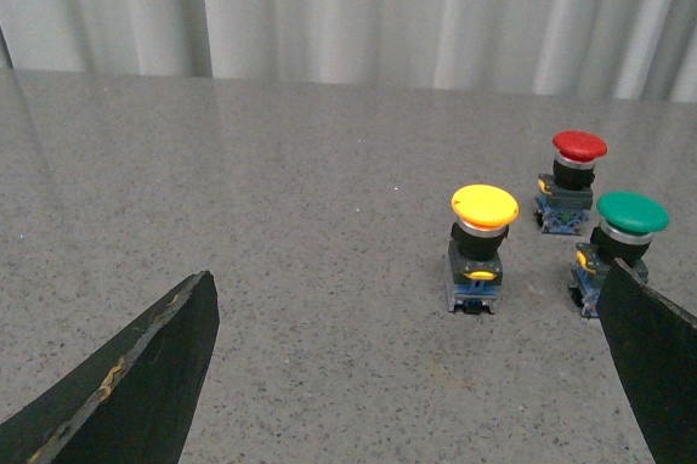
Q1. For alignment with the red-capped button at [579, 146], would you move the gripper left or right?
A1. Right.

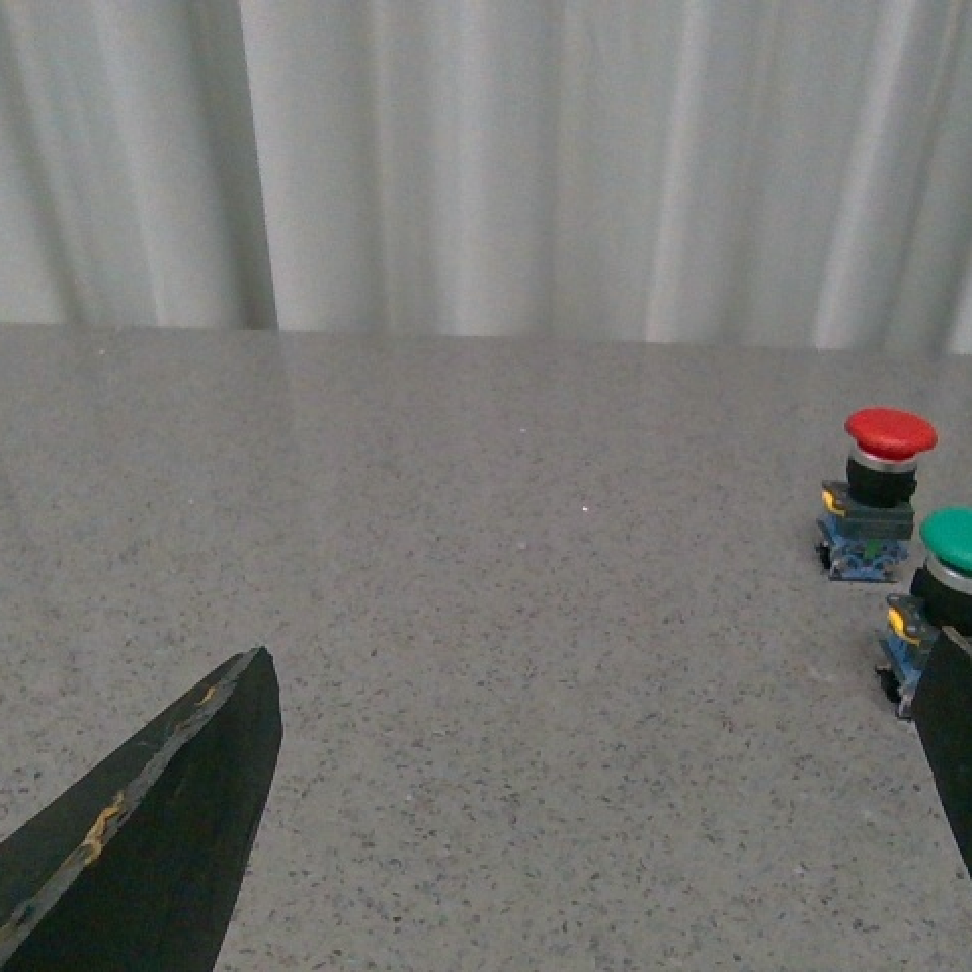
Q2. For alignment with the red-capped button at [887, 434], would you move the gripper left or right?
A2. Right.

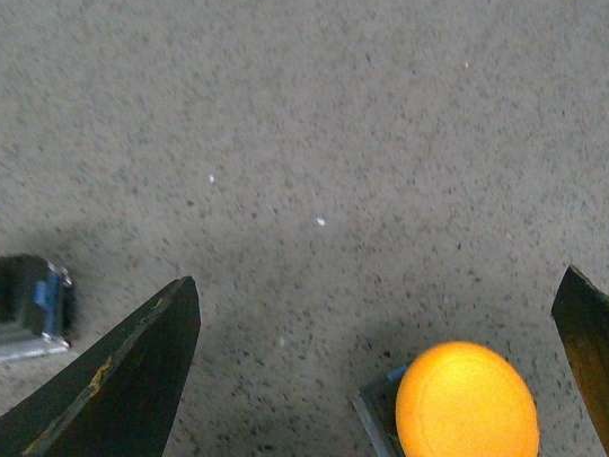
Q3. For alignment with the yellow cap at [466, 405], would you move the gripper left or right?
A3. Right.

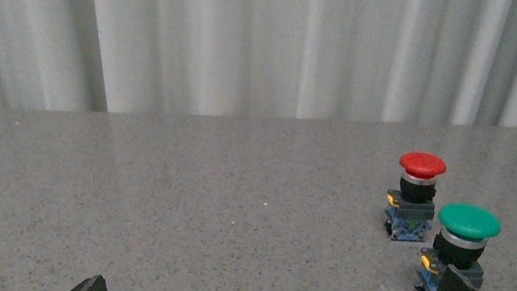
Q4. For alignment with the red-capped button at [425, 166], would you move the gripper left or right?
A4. Right.

